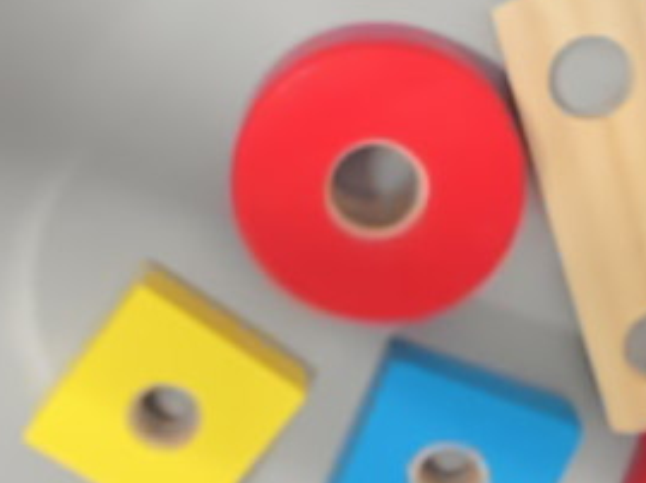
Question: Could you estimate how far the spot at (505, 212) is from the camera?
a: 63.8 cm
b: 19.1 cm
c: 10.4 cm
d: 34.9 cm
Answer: b

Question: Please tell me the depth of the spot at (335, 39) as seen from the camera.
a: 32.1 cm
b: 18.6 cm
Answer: b

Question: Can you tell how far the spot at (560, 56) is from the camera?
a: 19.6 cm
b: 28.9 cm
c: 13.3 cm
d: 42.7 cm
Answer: a

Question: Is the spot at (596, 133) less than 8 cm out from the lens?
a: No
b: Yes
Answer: a

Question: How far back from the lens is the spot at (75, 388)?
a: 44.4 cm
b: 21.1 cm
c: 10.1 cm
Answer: b

